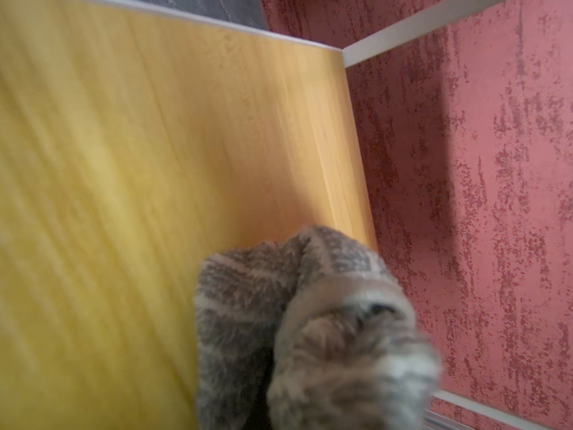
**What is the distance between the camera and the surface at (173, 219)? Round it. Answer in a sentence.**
Seen from the camera, the surface at (173, 219) lies at a depth of 8 cm.

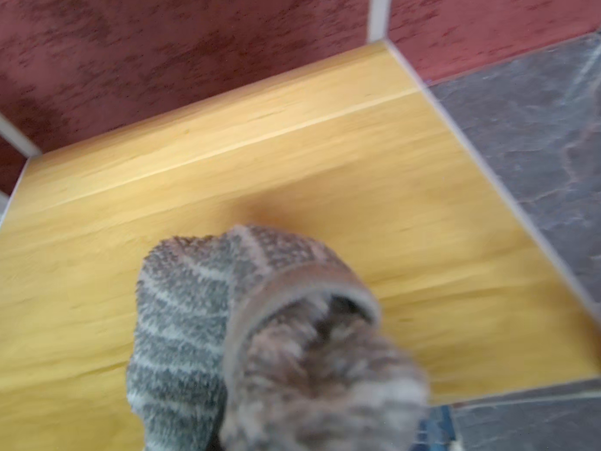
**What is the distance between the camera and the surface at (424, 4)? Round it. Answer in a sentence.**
Seen from the camera, the surface at (424, 4) lies at a depth of 36 cm.

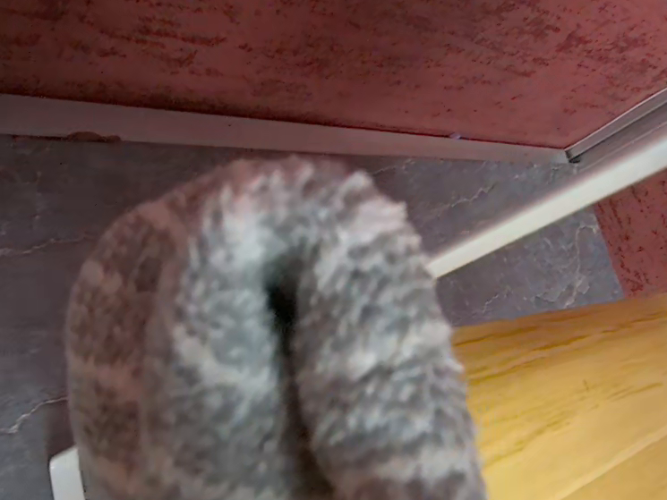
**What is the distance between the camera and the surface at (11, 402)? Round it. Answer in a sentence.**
Seen from the camera, the surface at (11, 402) lies at a depth of 25 cm.

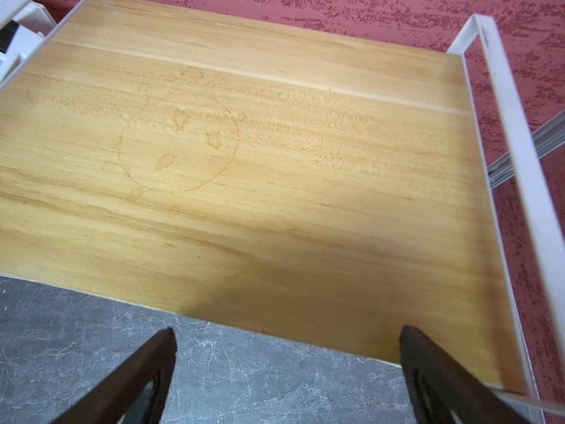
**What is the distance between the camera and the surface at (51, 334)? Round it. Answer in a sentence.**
Seen from the camera, the surface at (51, 334) lies at a depth of 39 cm.

